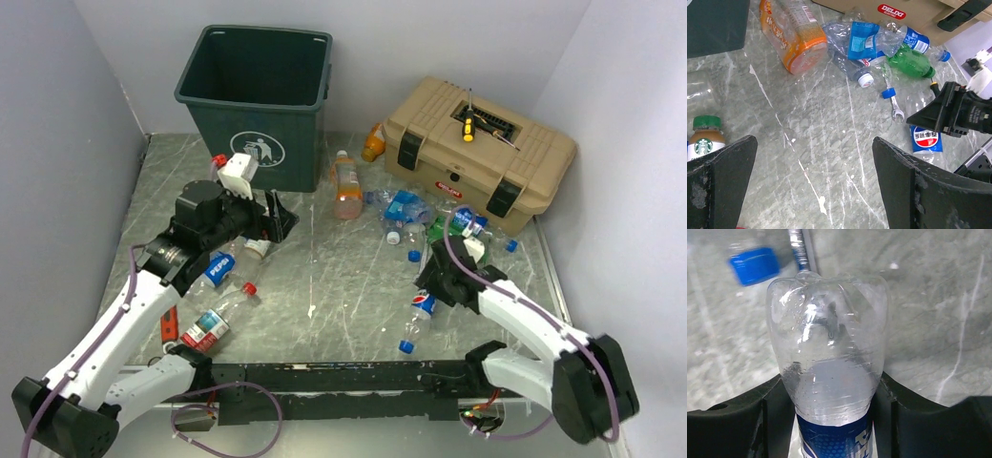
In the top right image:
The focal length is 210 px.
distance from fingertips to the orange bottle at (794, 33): 10 inches
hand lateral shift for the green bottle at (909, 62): right: 9 inches
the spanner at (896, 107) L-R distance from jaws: right: 7 inches
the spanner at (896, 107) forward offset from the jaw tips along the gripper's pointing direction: 10 inches
